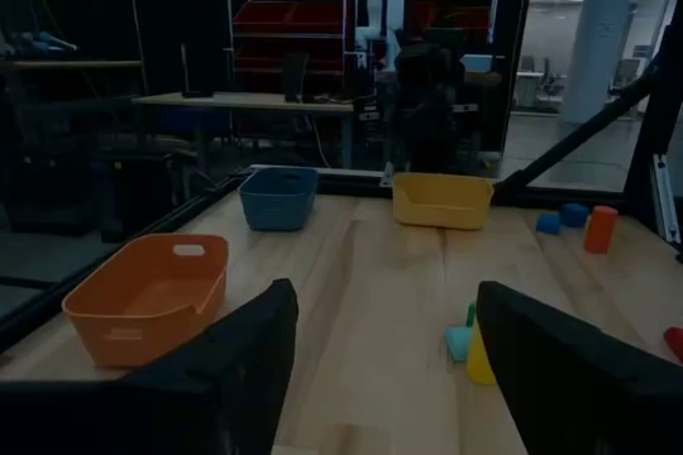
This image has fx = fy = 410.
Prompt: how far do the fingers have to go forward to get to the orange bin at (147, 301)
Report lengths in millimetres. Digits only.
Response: 270

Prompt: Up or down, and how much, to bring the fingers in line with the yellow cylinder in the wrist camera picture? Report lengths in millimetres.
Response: down by 160

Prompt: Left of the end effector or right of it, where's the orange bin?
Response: left

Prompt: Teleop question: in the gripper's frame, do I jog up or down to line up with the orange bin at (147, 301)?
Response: down

